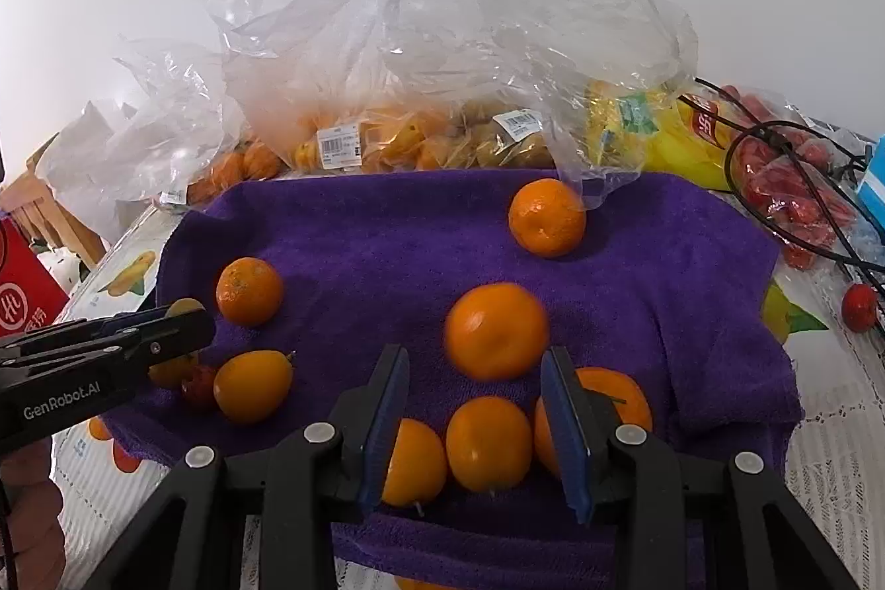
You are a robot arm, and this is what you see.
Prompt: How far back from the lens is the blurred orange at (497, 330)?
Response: 16.2 centimeters.

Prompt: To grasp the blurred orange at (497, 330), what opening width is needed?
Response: I'd put it at 4.5 centimeters.

